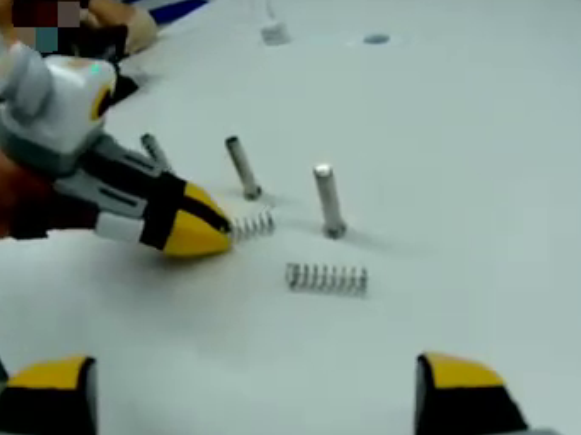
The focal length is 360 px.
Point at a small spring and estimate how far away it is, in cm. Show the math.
Position in the image: (303, 277)
Endpoints: (285, 276), (366, 281)
Span in pixels = sqrt((366 - 285)^2 + (281 - 276)^2) = 81 px
Physical span: about 5.2 cm
Depth = focal length * physical span / span in pixels = 360 * 5.2 / 81 = 23.1 cm
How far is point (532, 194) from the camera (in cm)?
21.3
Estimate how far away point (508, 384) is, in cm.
13.5
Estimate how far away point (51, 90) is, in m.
0.18
